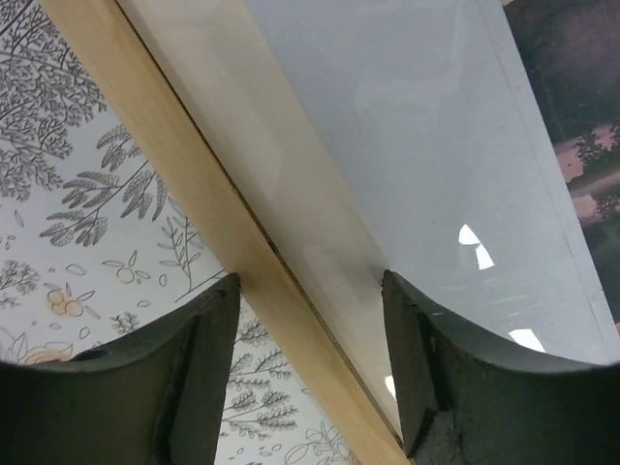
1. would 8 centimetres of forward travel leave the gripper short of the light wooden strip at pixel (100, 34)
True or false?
false
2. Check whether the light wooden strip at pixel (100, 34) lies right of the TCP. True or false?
false
